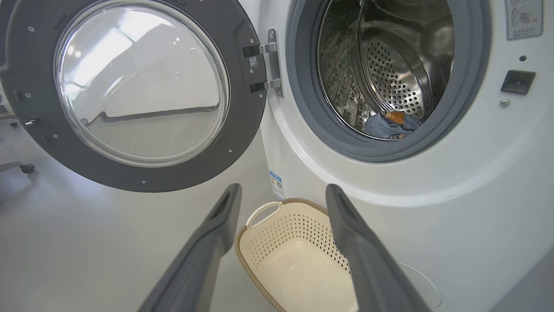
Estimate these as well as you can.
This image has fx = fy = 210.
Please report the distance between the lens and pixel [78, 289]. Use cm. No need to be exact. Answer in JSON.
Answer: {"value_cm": 54}
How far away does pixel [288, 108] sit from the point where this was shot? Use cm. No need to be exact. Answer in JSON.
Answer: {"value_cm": 50}
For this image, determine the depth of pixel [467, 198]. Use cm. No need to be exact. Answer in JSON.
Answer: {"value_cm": 26}
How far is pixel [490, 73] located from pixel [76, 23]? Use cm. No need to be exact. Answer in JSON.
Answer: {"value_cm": 55}
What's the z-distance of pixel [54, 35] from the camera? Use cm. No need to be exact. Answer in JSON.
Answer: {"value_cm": 31}
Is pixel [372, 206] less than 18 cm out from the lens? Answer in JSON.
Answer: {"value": false}
